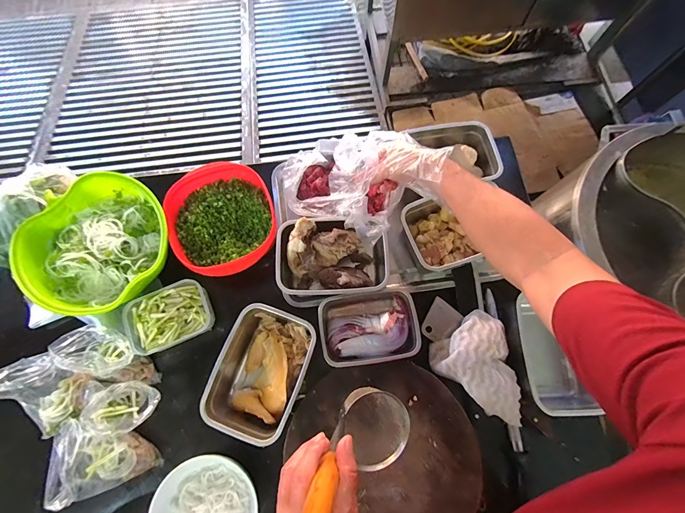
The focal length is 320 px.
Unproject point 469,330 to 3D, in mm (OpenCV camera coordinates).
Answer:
(231, 135, 577)

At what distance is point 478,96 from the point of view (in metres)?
1.55

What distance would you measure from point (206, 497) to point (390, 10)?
1686mm

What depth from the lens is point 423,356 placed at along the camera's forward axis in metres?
0.62

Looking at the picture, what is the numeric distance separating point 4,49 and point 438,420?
2.66 meters

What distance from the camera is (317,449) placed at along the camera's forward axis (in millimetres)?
322

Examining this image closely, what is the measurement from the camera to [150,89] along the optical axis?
1.67m

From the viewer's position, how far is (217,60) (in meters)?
1.72

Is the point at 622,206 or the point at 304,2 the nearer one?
the point at 622,206

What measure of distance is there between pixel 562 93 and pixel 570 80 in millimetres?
98

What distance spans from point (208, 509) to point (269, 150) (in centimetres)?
137.6

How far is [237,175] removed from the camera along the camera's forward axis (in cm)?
67.7

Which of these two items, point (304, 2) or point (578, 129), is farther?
point (304, 2)

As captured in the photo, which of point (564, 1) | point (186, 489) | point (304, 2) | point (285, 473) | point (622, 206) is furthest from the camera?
point (304, 2)

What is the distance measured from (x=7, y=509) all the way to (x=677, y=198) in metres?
1.52

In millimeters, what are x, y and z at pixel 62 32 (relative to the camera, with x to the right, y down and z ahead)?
(-1528, -1223, 1725)

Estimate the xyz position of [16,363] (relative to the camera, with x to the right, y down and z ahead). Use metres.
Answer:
(-0.553, 0.183, 0.537)

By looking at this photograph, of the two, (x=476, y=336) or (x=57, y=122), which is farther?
(x=57, y=122)

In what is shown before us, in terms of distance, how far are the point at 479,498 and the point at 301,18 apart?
223.4 centimetres

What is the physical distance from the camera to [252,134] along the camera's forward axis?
1.55 metres

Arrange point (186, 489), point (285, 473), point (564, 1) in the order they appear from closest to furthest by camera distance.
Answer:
point (285, 473), point (186, 489), point (564, 1)

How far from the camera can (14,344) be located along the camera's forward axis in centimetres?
65.5

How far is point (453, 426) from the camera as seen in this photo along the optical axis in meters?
0.56
